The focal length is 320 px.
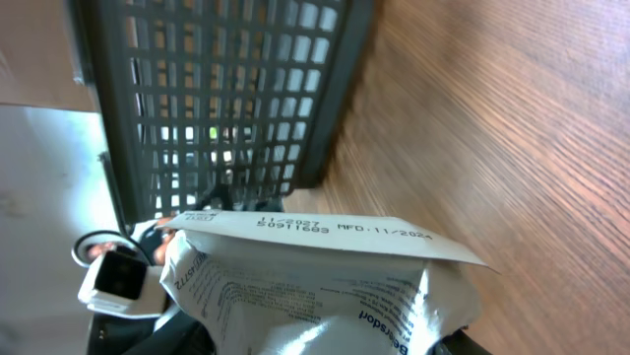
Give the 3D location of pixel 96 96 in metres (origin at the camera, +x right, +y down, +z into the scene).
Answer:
(-0.195, -0.072, 0.287)

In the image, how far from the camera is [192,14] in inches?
11.10

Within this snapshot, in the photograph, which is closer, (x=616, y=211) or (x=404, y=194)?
(x=616, y=211)

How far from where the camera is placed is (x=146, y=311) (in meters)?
0.29

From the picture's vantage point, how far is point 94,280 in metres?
0.27

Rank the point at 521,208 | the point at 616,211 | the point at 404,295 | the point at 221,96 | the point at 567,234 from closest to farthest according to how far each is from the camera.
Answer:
the point at 404,295
the point at 616,211
the point at 567,234
the point at 521,208
the point at 221,96

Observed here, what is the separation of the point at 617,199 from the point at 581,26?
0.09m

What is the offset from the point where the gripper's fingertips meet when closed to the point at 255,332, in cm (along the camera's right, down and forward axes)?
(-1.4, 0.6, -1.2)

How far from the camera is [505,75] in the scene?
206mm

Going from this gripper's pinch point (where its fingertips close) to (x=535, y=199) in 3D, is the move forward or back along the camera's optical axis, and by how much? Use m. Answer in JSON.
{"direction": "forward", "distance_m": 0.095}

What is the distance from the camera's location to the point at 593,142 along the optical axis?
0.16m

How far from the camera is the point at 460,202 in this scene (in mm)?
241

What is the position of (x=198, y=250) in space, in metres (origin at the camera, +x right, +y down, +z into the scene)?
(-0.026, 0.017, 0.072)

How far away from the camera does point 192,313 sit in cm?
6.8

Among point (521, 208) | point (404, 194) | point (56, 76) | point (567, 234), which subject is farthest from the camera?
point (56, 76)

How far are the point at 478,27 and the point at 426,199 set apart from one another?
13.7 cm

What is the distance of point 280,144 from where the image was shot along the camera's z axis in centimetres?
42.4

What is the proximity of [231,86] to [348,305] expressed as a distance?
1.016ft

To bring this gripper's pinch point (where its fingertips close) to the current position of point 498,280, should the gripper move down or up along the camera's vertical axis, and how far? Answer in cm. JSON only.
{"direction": "down", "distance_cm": 3.5}

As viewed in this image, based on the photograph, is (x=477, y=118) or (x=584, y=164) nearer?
(x=584, y=164)

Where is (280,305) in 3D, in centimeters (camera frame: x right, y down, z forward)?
(-0.8, 3.1, 7.7)

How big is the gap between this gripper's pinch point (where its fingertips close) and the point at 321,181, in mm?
393

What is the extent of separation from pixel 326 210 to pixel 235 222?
1.316 ft

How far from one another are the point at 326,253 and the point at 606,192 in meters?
0.17

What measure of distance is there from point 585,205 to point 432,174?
0.11 meters

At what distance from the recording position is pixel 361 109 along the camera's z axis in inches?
14.67
